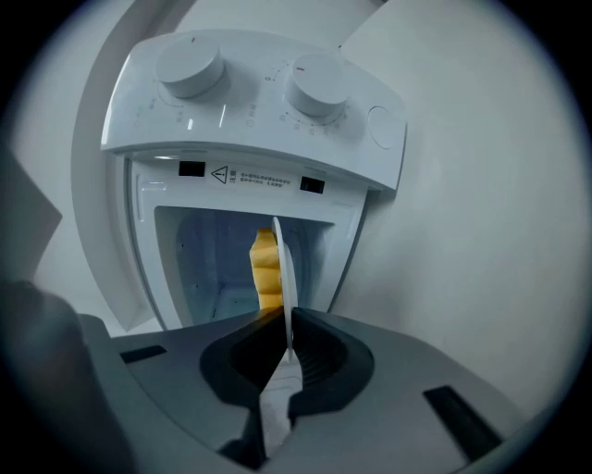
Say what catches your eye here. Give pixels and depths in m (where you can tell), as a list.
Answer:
- plate (285,277): 0.103 m
- control panel (250,93)
- food (266,268): 0.105 m

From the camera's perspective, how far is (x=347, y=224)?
0.482 ft

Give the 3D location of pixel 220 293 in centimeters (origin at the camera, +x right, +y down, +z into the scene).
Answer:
(-21.4, 16.2, 35.2)

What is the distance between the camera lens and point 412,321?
9.8 centimetres

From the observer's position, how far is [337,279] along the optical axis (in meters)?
0.18

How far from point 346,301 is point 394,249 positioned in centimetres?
10.5

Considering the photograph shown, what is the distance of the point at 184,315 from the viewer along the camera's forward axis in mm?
143

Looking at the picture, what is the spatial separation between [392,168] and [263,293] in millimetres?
153

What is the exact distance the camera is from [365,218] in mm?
170

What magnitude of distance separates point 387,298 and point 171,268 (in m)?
0.24

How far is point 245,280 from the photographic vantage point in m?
0.41

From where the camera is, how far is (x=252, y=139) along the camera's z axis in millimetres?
67

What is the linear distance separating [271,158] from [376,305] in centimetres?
18.2

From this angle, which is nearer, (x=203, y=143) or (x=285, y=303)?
(x=203, y=143)

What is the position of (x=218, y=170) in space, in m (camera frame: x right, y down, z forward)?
(-0.058, -0.049, 0.091)

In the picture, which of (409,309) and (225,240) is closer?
(409,309)

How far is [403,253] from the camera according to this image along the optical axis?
119 mm

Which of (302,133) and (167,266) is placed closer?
(302,133)
